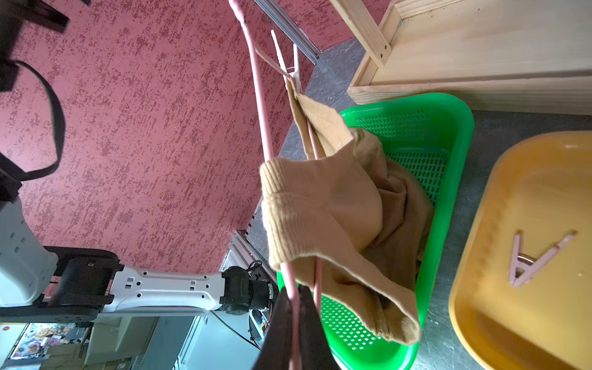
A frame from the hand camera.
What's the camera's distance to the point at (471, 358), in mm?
259 millimeters
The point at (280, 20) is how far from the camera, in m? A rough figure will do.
0.73 meters
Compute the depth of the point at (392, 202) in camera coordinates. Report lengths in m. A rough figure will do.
0.35 meters
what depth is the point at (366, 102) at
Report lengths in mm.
518 millimeters
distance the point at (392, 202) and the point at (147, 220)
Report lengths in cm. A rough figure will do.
69 centimeters
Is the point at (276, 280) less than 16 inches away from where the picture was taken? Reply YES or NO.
NO
